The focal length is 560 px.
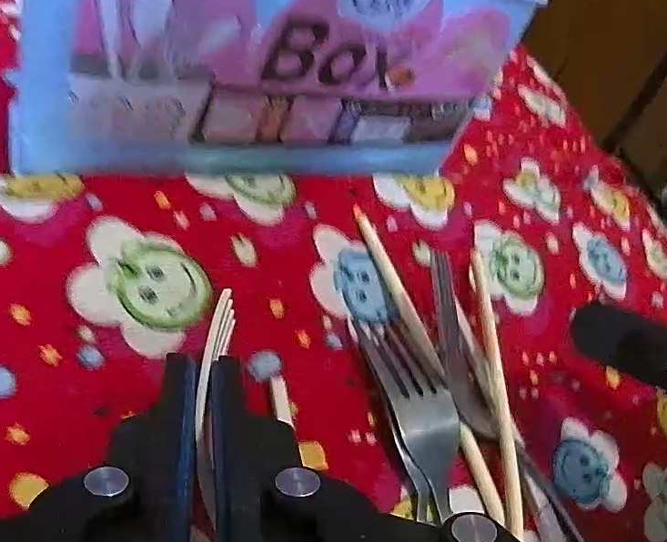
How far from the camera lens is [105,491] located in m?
0.074

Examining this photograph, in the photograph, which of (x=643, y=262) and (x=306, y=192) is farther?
(x=643, y=262)

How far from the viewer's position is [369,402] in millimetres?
167

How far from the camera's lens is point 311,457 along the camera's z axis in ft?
0.479

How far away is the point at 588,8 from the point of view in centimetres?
95.0

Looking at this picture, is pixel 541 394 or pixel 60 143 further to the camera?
pixel 541 394

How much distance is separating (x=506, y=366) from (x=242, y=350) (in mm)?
101

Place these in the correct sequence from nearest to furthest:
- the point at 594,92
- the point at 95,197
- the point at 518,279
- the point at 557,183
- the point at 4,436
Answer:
1. the point at 4,436
2. the point at 95,197
3. the point at 518,279
4. the point at 557,183
5. the point at 594,92

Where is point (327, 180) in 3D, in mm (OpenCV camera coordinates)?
(-2, -34, 209)

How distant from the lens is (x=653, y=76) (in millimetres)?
451

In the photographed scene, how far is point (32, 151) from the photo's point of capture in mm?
162

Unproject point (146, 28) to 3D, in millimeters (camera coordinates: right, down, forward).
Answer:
(-49, -66, 136)

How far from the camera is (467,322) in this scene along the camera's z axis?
203mm

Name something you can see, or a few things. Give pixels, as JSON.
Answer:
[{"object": "pale fork", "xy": [220, 330]}]

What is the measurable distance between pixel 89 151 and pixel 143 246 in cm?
4.0

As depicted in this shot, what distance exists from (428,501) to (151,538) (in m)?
0.100

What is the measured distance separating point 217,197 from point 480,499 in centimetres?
12.8

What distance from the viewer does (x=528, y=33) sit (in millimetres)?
1140
